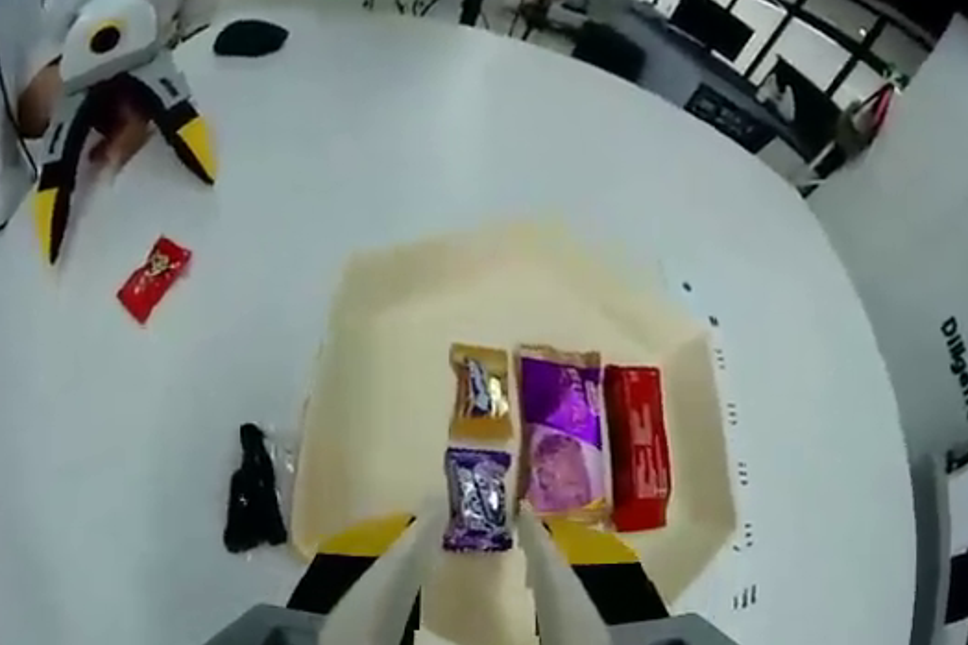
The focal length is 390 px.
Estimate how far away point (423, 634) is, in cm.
12.5
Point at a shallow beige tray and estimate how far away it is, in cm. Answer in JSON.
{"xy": [516, 285], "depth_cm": 21.0}
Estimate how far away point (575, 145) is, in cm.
33.1
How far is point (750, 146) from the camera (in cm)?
154.2
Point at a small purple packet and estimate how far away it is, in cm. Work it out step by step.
Pixel: (475, 474)
Opposite edges: (449, 499), (505, 499)
Size in pixels = 505 − 449 = 56 px
True size ≈ 2.2 cm
Distance from the camera = focal length × true size ÷ size in pixels = 390 × 2.2 ÷ 56 = 15.3 cm
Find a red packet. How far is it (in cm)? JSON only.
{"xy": [640, 451], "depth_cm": 16.7}
